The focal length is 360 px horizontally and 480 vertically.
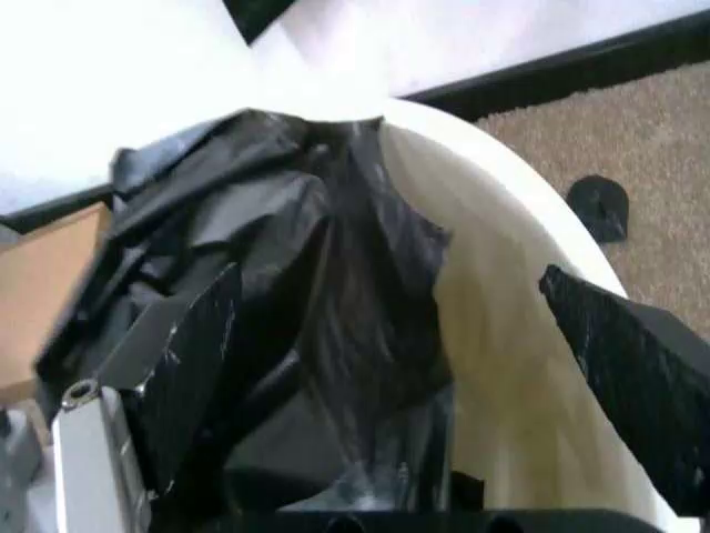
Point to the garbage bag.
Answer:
(298, 289)

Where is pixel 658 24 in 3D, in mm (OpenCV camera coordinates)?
(340, -203, 394)

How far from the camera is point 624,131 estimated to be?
1.336 ft

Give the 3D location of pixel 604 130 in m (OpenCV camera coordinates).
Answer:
(0.295, -0.121, 0.415)

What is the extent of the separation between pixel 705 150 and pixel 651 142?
4.6 cm

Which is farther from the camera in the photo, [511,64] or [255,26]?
[511,64]

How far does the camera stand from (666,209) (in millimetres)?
372

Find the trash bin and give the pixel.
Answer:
(499, 333)

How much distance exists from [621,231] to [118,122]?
0.646m

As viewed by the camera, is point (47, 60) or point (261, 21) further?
point (47, 60)

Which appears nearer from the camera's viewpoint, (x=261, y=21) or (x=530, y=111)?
(x=261, y=21)

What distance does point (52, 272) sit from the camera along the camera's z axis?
1.852 ft

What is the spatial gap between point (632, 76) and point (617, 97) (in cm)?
2.8

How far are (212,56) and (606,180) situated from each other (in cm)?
46.5

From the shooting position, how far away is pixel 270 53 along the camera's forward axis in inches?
16.52

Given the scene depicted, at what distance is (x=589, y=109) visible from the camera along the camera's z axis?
1.401 feet

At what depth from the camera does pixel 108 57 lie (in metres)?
0.425

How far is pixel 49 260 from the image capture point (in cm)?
57.5

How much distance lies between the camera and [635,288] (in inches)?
14.20
